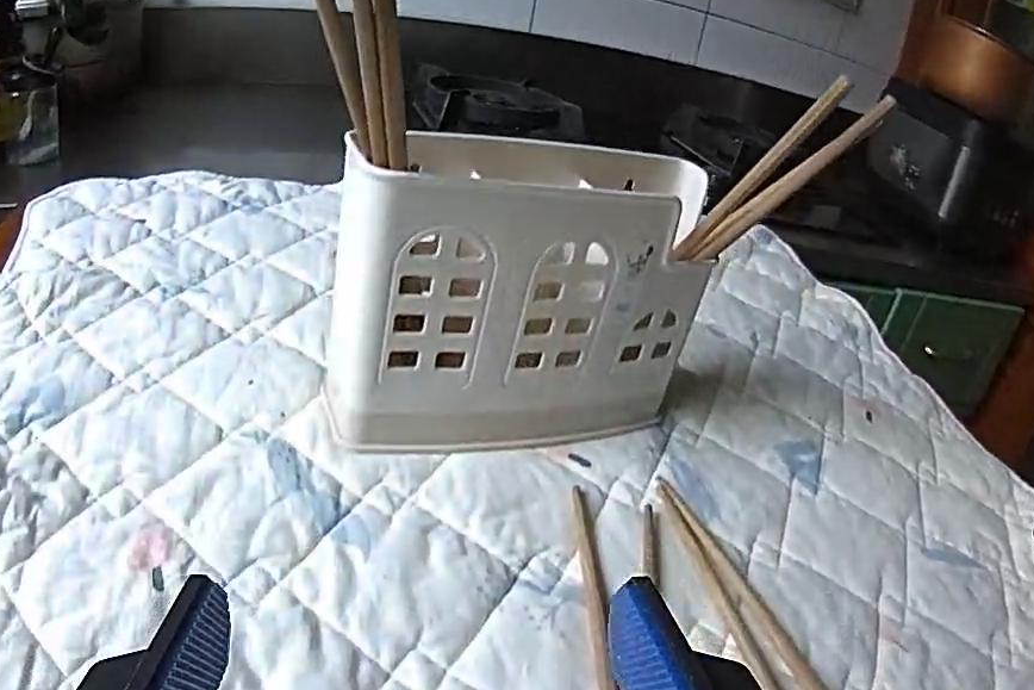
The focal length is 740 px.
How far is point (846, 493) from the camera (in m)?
0.387
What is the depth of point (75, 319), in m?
0.422
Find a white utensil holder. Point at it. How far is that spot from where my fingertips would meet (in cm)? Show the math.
Where the fingertips would meet: at (419, 593), depth ≈ 13.1 cm
White utensil holder: at (515, 300), depth ≈ 32.7 cm
Ahead = object depth − fingertip depth = 32.7 − 13.1 = 19.6 cm
Right of the fingertips ≈ 4.3 cm
Down from the fingertips ≈ -8.0 cm
Total distance = √(ahead² + right² + down²) = √(19.6² + 4.3² + (-8.0)²) = 21.6 cm
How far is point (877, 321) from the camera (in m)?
0.905
